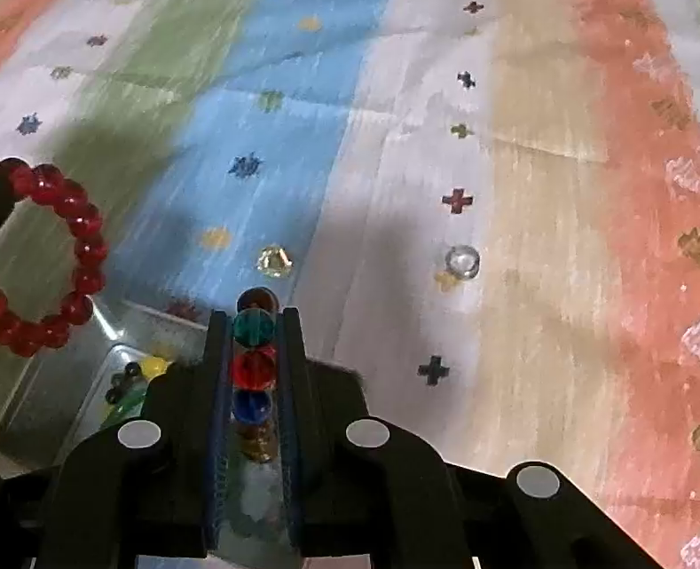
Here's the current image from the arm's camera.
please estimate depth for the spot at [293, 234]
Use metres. ~0.331 metres
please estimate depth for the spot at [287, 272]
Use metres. ~0.318 metres
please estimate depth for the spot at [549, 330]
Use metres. ~0.304 metres
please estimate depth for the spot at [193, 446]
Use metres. ~0.078 metres
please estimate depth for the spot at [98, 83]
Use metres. ~0.390 metres
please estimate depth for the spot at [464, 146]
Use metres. ~0.366 metres
